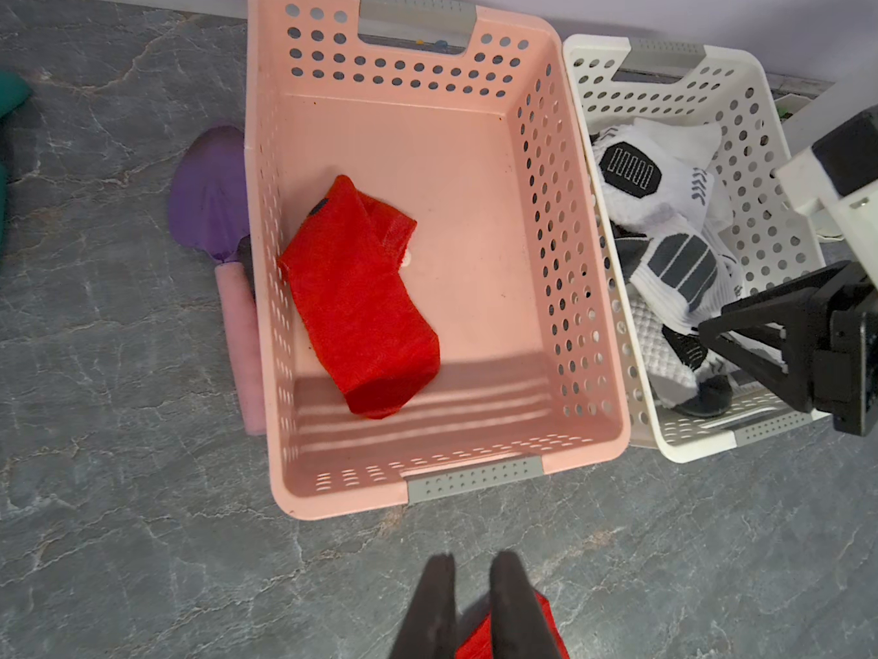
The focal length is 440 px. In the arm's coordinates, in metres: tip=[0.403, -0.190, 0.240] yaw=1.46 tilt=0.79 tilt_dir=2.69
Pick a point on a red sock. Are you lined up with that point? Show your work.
Red sock: pixel (375, 341)
Where the gripper would land, going straight down: (377, 509)
Error right in the picture ≈ 0.002 m
Error up in the picture ≈ 0.097 m
Picture right, in the arm's axes = (cos(yaw), sin(yaw)) = (cos(1.46), sin(1.46)) = (0.111, 0.994)
Picture up, in the arm's axes = (-sin(yaw), cos(yaw)) = (-0.994, 0.111)
Move = error right × picture right + error up × picture up = 0.002 × (0.111, 0.994) + 0.097 × (-0.994, 0.111) = (-0.096, 0.013) m
Target = tip + move = (0.403, -0.190) + (-0.096, 0.013) = (0.307, -0.177) m
Distance to move = √((-0.096)² + 0.013²) = 0.097 m
Lined up (within 0.02 m)? 0.097 ≥ 0.02, so no
